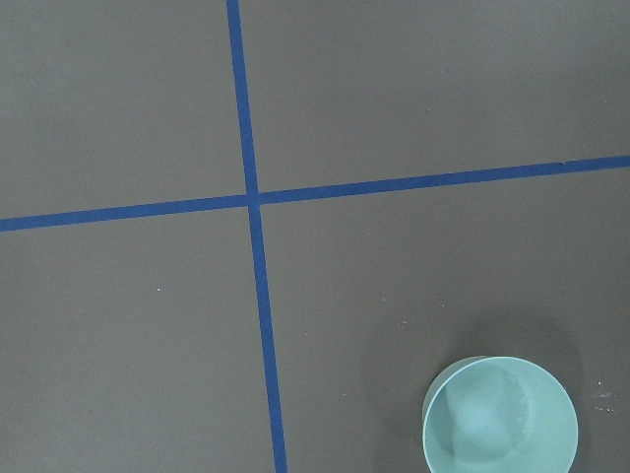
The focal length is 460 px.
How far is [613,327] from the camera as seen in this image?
40.1cm

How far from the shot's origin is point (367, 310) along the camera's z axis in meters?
0.396

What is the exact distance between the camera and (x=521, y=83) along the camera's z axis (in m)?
0.397

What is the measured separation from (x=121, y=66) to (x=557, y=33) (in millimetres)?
378

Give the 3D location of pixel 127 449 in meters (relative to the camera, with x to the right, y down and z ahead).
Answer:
(-0.161, 0.182, 0.392)

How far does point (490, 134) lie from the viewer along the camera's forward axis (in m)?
0.397

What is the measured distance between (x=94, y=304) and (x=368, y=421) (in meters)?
0.256

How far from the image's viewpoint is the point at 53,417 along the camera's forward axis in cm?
39.0

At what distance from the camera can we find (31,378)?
0.389m

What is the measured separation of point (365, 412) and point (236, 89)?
30.0 cm

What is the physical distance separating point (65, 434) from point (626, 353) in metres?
0.494

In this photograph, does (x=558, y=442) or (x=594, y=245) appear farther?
(x=594, y=245)

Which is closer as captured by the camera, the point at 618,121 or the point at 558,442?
the point at 558,442

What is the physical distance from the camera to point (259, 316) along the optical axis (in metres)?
0.394

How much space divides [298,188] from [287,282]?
0.266 feet

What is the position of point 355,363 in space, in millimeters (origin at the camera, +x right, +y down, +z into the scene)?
(35, 108, 396)

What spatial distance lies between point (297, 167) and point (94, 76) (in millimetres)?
189

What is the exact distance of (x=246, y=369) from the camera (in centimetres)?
39.4

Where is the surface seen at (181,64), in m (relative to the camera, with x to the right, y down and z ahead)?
(-0.114, -0.148, 0.390)

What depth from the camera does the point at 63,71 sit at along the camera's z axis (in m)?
0.388
